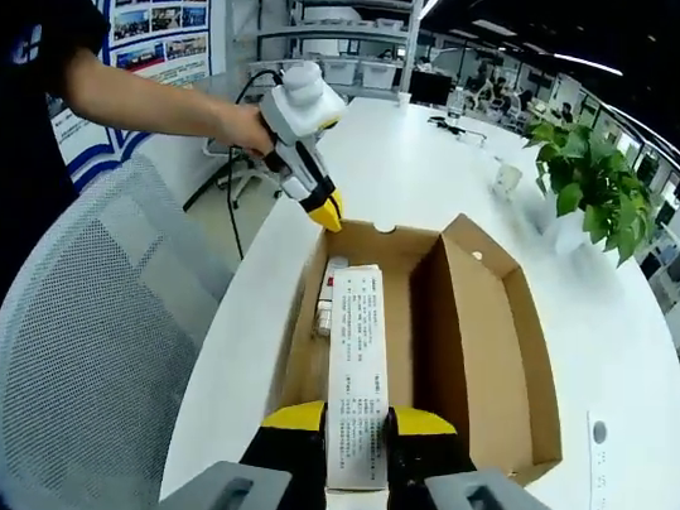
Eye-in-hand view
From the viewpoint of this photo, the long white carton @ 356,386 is 106 mm away.
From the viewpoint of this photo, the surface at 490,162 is 797 mm away.
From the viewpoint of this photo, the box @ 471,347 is 223 mm away.
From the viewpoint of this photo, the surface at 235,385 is 266 mm away.
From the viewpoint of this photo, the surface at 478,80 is 4284 mm away.
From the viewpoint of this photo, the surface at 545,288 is 392 mm away.
